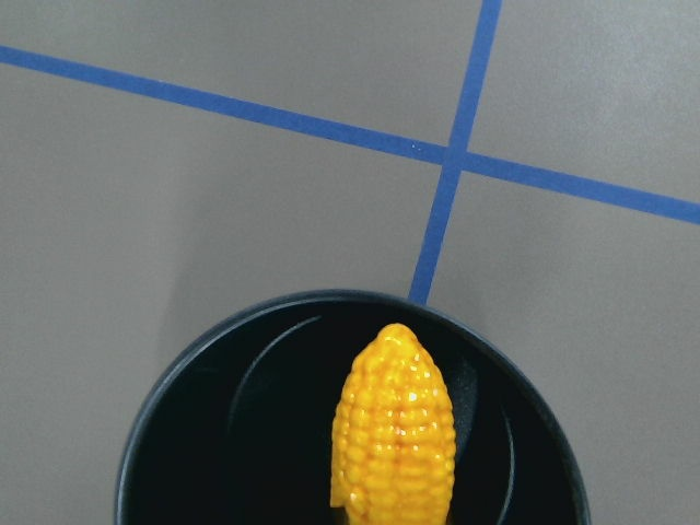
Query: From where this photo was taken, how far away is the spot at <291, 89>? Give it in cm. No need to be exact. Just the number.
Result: 28
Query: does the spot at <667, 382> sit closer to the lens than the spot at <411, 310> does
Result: Nope
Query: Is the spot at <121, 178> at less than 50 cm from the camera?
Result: Yep
